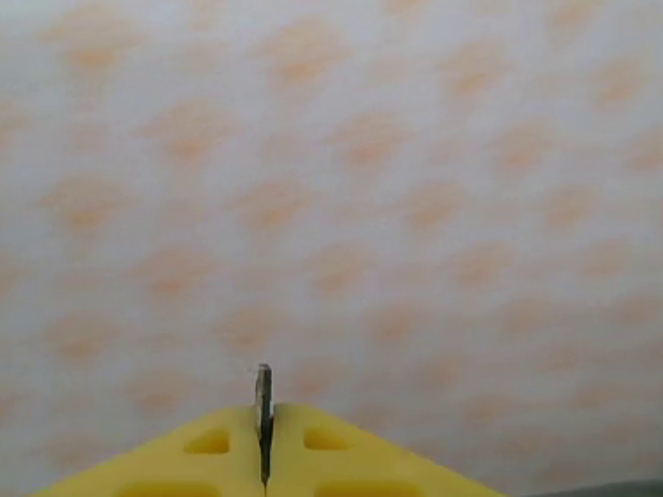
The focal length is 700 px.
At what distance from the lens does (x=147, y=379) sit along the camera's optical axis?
0.59m

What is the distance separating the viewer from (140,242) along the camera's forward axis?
51.4 cm

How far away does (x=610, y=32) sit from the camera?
1.849 feet

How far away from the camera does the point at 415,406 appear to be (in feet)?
2.42

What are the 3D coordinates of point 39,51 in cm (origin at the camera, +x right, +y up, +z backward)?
(-18.4, 12.3, -41.1)

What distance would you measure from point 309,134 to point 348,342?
0.22 metres

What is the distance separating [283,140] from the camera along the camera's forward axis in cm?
51.1

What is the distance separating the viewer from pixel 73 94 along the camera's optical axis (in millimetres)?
434

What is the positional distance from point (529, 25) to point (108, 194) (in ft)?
1.12

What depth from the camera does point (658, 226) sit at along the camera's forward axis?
2.354 ft

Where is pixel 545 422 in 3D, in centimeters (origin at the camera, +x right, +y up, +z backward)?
(24.0, -19.5, -83.8)

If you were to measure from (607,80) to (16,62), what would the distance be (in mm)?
462

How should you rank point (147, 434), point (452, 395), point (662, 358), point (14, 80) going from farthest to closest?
point (662, 358) > point (452, 395) > point (147, 434) > point (14, 80)

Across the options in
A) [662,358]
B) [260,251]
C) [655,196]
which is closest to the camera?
[260,251]

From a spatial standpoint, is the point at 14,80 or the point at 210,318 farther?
the point at 210,318

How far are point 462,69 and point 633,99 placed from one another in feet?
0.58

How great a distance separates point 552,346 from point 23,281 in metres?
0.54

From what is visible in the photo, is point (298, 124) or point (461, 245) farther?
point (461, 245)

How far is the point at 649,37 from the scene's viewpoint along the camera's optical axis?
581mm

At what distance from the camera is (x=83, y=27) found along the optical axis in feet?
1.35

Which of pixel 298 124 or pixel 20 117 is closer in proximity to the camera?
pixel 20 117

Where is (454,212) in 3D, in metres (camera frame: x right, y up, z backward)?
(0.104, 0.032, -0.611)

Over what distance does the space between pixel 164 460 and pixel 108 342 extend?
1.673 ft
